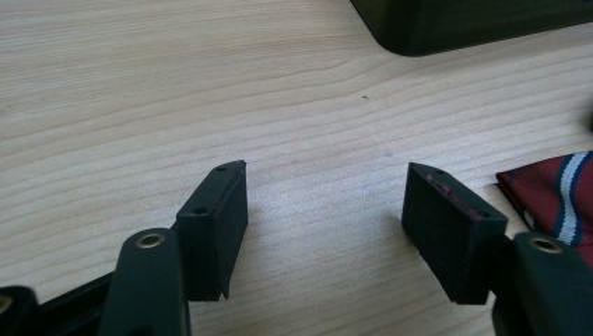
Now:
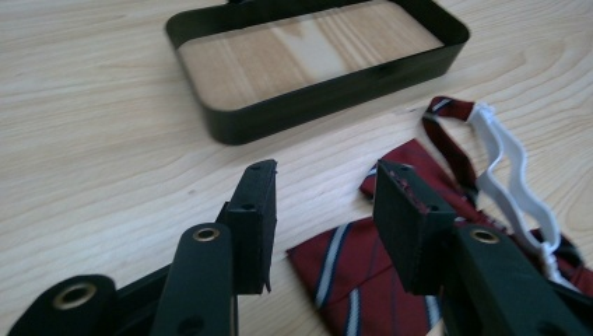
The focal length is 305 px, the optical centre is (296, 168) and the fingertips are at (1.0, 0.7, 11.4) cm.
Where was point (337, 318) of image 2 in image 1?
out of view
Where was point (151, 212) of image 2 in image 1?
[320, 112]
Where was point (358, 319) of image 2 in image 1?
out of view
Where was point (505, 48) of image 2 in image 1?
out of view
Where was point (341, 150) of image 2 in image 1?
[548, 75]
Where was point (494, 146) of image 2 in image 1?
out of view
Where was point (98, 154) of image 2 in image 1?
[257, 49]
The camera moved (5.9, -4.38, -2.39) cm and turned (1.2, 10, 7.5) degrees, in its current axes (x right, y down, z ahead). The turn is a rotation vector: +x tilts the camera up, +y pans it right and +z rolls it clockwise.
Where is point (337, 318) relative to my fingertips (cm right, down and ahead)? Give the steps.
In image 1: out of view, so can't triangulate
Estimated depth ≈ 13.0 cm
Right of the camera = (x - centre x) × depth / focal length = (337 - 296) × 13.0 / 305 = 1.7 cm
Down from the camera = (y - centre y) × depth / focal length = (318 - 168) × 13.0 / 305 = 6.4 cm
Offset = (right, down, depth) - fingertips = (1.7, 6.4, 13.0) - (1.0, 0.7, 11.4) = (0.7, 5.7, 1.6) cm
Is that point where the fingertips would close? no
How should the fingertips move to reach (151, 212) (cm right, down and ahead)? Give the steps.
In image 1: (320, 112)
Lens distortion: small
With the camera's turn undone = (320, 112) rotated by (-1.2, -10, -7.5) degrees = (260, 119)
Shift in x = 260 - 151 = 109 px
Pixels from centre = 260 - 296 = -36 px
Depth = (focal length × move right - pixels from centre × move ahead) / shift = (305 × 5.9 - (-36) × (-2.39)) / 109 = (1799.5 - 86.04) / 109 = 1713.46 / 109 = 15.7 cm
Right of the camera = (x - centre x) × depth / focal length = (151 - 296) × 15.7 / 305 = -7.5 cm
Down from the camera = (y - centre y) × depth / focal length = (212 - 168) × 15.7 / 305 = 2.3 cm
Offset = (right, down, depth) - fingertips = (-7.5, 2.3, 15.7) - (1.0, 0.7, 11.4) = (-8.5, 1.6, 4.3) cm
Is that point where the fingertips would close? no
